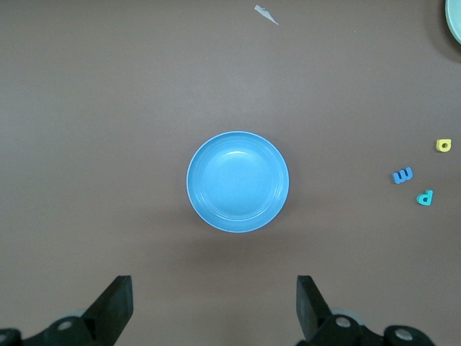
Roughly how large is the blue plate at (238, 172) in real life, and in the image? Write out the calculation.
Physical span: about 19.5 cm
Edge pixels: (186, 182), (288, 182)
Apparent span = 288 - 186 = 102 px
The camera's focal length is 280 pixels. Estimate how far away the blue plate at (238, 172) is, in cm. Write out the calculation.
Distance = focal length * physical span / apparent span = 280 * 19.5 / 102 = 53.5 cm
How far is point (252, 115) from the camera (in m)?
0.55
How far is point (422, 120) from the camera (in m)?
0.55
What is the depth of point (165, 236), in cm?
57.3
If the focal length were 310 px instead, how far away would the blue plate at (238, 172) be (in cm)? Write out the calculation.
Distance = focal length * physical span / apparent span = 310 * 19.5 / 102 = 59.3 cm
